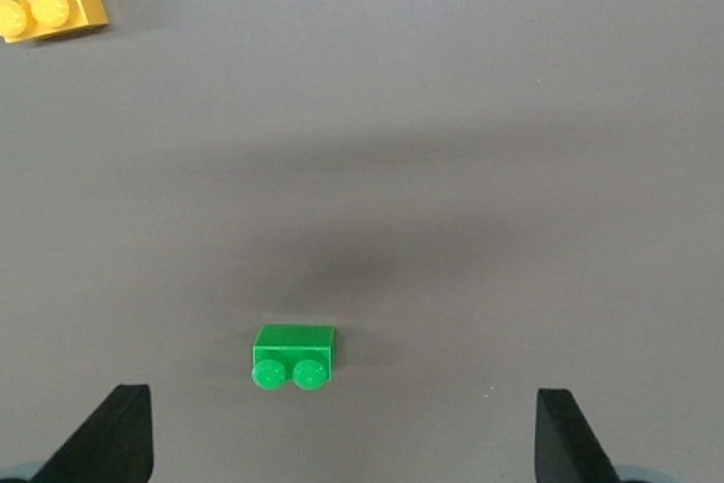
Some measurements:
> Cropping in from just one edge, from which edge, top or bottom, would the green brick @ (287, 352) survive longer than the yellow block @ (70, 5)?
top
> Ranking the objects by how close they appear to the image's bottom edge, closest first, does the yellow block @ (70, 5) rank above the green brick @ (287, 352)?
no
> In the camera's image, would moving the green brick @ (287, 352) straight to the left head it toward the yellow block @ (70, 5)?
yes
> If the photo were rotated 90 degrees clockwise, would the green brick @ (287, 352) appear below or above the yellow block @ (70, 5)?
below
